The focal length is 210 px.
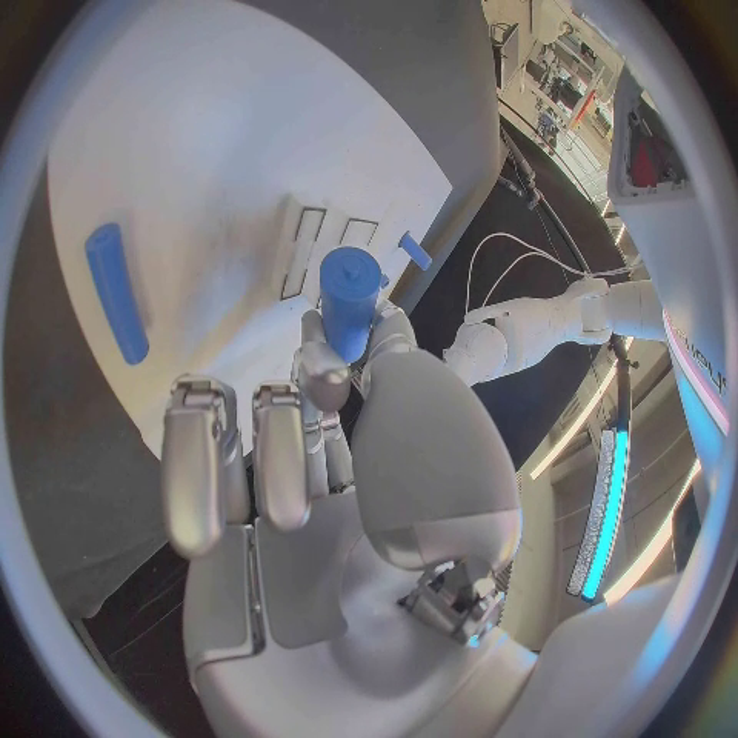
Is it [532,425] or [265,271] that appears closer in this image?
[265,271]

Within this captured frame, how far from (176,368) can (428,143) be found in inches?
10.27

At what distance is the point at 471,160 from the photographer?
0.245 m

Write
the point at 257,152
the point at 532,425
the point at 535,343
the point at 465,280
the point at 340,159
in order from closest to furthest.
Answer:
the point at 257,152
the point at 340,159
the point at 535,343
the point at 465,280
the point at 532,425

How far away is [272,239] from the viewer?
0.108 meters

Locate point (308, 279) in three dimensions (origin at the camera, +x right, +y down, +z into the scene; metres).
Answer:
(-0.039, -0.052, 0.143)

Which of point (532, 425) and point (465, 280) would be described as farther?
point (532, 425)

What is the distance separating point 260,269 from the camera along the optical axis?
0.381ft

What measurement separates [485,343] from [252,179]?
0.358 metres

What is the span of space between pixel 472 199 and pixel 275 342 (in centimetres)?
51.9

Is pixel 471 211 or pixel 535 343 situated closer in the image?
pixel 535 343

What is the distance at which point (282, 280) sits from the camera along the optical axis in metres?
0.126

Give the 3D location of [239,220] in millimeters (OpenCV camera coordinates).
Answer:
(-62, -60, 84)

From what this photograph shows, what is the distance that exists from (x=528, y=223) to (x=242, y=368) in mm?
830

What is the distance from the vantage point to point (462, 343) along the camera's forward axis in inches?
13.25

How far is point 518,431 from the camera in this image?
2.888ft

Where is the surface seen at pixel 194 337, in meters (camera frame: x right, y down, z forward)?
(-0.104, -0.015, 0.103)

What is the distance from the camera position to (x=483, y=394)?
0.931 meters

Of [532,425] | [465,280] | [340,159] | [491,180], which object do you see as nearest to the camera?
[340,159]

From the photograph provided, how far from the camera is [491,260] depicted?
596 millimetres

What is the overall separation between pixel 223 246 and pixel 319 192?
0.209ft

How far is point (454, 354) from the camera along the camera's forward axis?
1.073 feet

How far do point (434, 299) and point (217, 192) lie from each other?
2.550 ft
